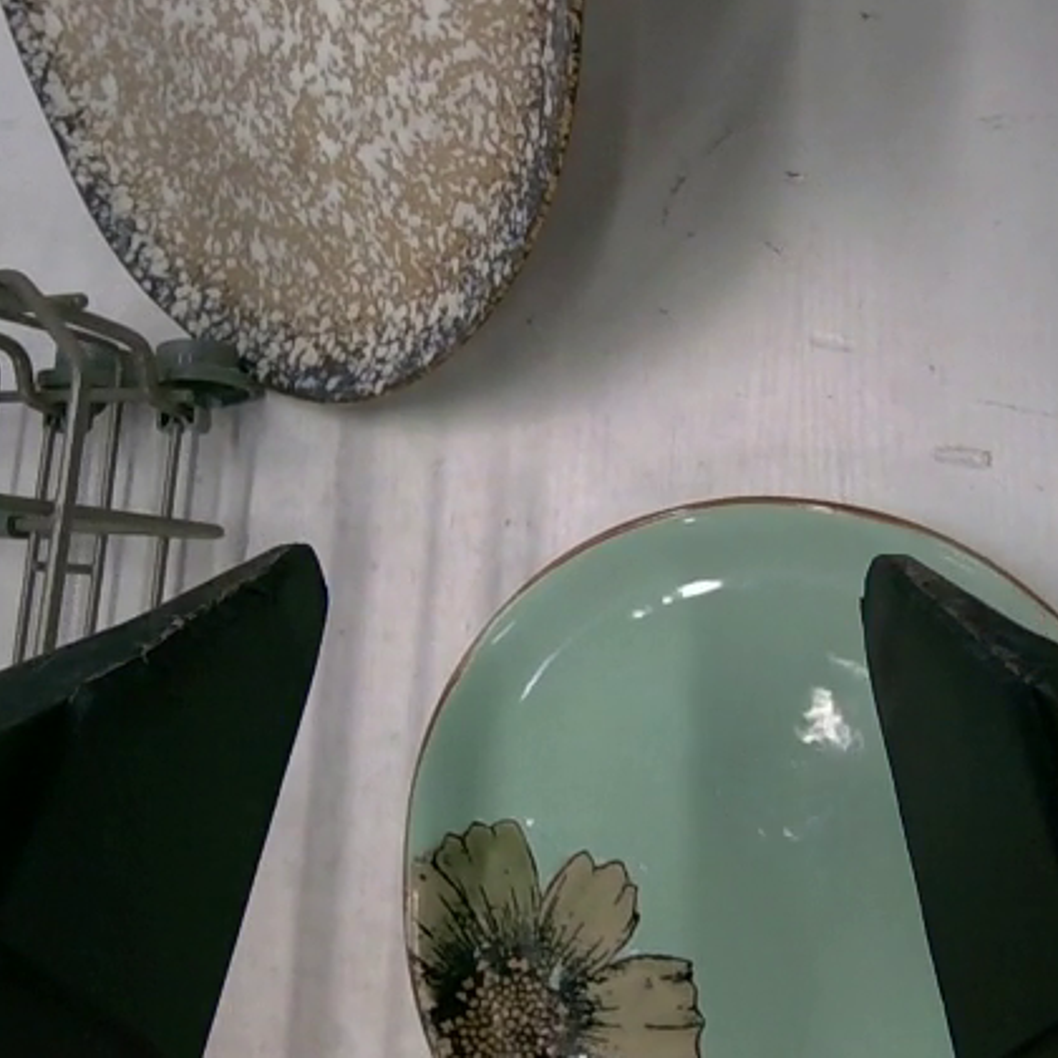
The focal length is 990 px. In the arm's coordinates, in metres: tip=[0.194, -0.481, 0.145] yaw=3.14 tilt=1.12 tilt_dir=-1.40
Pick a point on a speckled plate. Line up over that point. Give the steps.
Speckled plate: pixel (298, 61)
Where the gripper would land: (761, 615)
Error right in the image ≈ -0.122 m
Error up in the image ≈ 0.160 m
Image right, in the arm's axes = (cos(yaw), sin(yaw)) = (cos(3.14), sin(3.14)) = (-1.000, 0.002)
Image up, in the arm's axes = (-sin(yaw), cos(yaw)) = (-0.002, -1.000)
Move = error right × image right + error up × image up = -0.122 × (-1.000, 0.002) + 0.160 × (-0.002, -1.000) = (0.122, -0.160) m
New position = tip + move = (0.194, -0.481) + (0.122, -0.160) = (0.316, -0.641) m
Length of the move = √(0.122² + (-0.160)²) = 0.201 m
Already lined up (within 0.02 m)? 0.201 ≥ 0.02, so no
